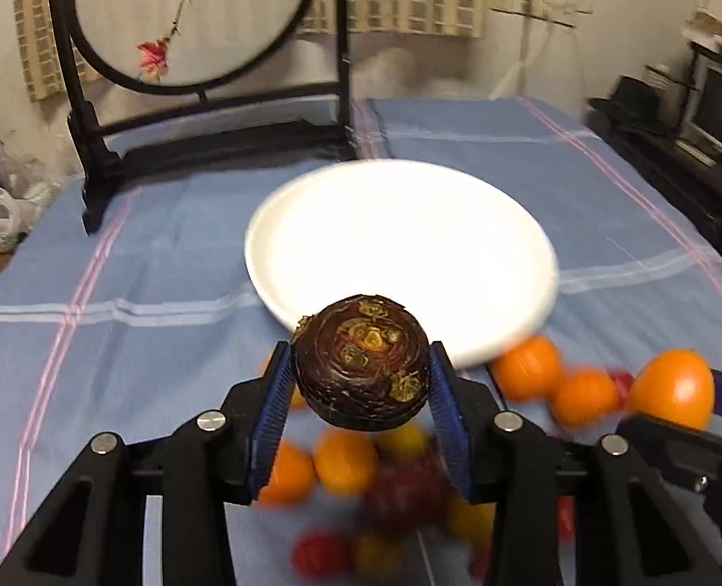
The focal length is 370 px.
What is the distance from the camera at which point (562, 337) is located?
25.6 cm

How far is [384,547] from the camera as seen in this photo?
0.492 feet

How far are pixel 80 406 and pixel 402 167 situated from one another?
14.87 inches

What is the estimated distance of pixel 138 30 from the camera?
0.27 metres

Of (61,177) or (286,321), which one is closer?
(286,321)

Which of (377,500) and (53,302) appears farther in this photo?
(53,302)

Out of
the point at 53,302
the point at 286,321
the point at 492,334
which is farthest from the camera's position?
the point at 53,302

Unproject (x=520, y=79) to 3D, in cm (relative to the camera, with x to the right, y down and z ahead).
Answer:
(53.1, -68.9, 98.0)

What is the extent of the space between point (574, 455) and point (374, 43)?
1.13m

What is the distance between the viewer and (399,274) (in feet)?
0.99

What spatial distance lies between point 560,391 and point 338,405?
0.16 m

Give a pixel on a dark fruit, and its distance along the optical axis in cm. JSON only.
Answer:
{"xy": [362, 361], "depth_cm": 10.3}

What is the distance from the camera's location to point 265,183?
418mm

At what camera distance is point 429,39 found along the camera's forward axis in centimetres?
90.0

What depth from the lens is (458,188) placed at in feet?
1.19

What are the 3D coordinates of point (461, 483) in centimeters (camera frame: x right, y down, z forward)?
(2.2, 4.3, 7.3)

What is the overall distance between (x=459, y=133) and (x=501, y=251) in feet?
0.94

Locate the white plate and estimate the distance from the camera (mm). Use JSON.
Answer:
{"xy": [400, 251], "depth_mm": 322}

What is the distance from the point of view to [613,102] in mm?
890
